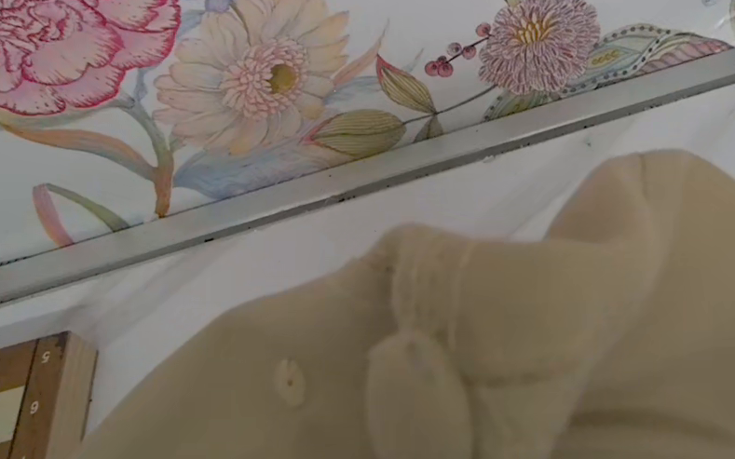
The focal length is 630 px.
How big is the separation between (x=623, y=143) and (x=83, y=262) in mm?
381

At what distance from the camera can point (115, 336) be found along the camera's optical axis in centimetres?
42.5

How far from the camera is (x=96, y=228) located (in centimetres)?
48.1

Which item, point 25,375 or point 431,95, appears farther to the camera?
point 431,95

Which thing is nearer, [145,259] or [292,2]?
[292,2]

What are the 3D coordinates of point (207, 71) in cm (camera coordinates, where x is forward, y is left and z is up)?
(38.9, 9.6, 9.2)

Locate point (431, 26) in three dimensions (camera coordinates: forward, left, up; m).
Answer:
(0.386, -0.041, 0.122)

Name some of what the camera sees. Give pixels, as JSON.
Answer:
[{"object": "tan cap", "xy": [596, 330]}]

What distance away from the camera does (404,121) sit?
44.4 centimetres

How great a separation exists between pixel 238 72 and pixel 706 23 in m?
0.34

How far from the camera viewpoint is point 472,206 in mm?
405

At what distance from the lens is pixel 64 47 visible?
14.32 inches

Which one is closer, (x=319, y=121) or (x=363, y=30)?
(x=363, y=30)

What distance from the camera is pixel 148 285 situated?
0.44m

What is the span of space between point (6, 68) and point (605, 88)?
38.5 centimetres

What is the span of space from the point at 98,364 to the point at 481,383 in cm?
38.4

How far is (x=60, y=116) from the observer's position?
401 millimetres

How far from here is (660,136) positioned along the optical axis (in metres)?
0.40
